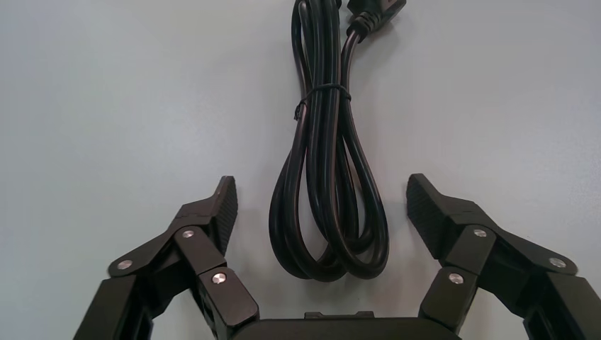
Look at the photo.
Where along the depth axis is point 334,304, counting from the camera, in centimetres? 14.5 centimetres
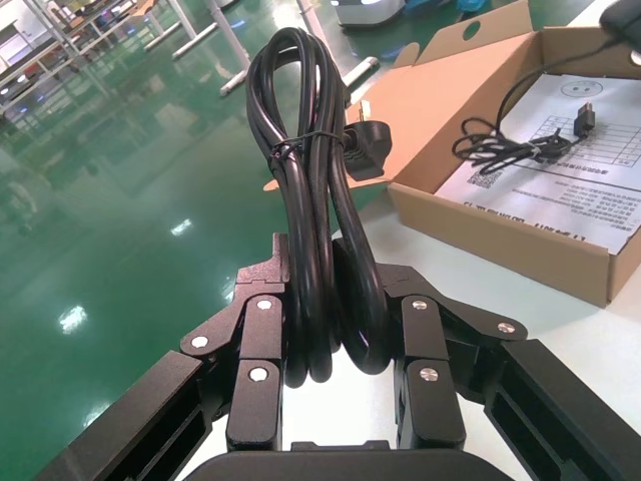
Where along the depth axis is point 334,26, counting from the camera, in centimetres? 279.8 centimetres
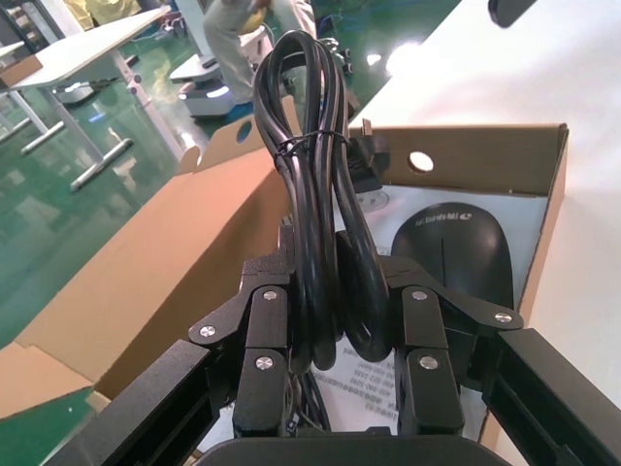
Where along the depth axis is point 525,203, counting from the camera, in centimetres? 26.7 centimetres
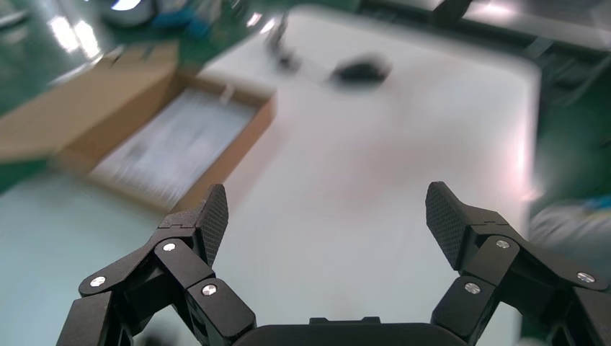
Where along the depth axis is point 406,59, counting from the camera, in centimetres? 64.1 centimetres
